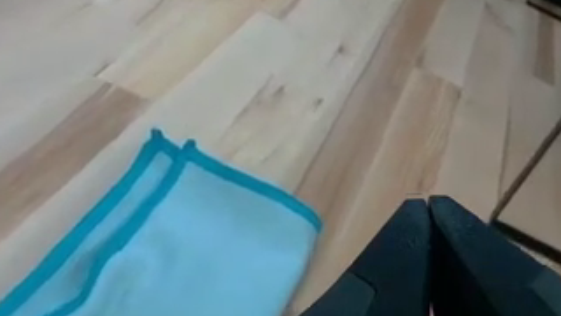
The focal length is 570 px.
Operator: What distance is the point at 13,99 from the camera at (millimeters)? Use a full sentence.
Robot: The distance from the camera to the point at 13,99 is 326 millimeters.
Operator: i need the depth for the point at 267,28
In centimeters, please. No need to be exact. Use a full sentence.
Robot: Seen from the camera, the point at 267,28 lies at a depth of 44 centimeters.
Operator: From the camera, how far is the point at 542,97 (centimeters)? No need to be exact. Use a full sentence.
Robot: The point at 542,97 appears at a camera distance of 49 centimeters.
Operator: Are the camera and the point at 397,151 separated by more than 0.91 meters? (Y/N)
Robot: N
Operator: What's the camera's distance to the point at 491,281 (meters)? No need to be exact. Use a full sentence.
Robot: Relative to the camera, the point at 491,281 sits at a depth of 0.07 meters.
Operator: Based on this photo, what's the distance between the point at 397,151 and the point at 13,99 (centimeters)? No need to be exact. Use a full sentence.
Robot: The Euclidean distance from the point at 397,151 to the point at 13,99 measures 23 centimeters.
